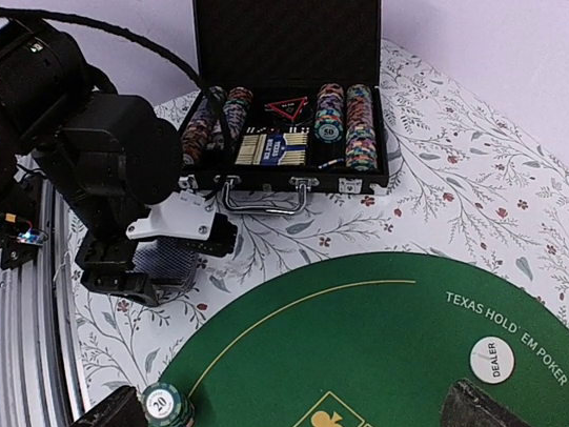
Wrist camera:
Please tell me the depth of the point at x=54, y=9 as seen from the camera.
about 46.6 centimetres
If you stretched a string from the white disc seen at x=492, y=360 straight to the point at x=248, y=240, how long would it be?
about 29.1 centimetres
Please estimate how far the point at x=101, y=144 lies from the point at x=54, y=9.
about 51.5 centimetres
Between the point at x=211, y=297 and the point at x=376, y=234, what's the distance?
about 19.3 centimetres
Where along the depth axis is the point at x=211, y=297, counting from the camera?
about 36.5 centimetres
